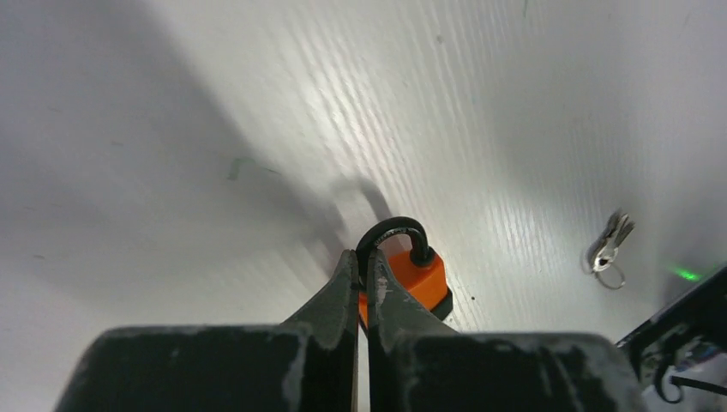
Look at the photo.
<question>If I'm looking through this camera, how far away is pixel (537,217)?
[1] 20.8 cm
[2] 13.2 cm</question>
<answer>1</answer>
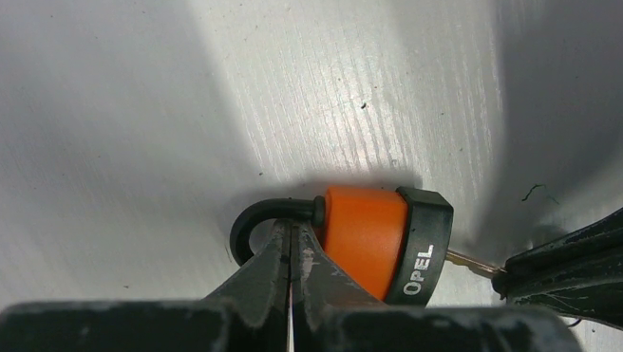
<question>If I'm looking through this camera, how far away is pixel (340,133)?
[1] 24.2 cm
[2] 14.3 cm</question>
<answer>2</answer>
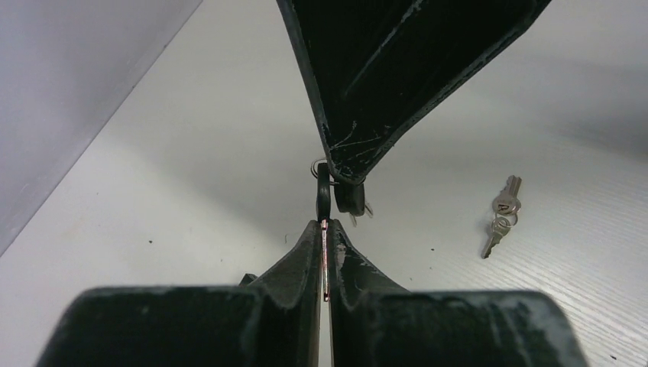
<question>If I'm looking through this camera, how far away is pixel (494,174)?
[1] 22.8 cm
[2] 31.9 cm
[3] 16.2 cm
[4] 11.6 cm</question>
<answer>2</answer>
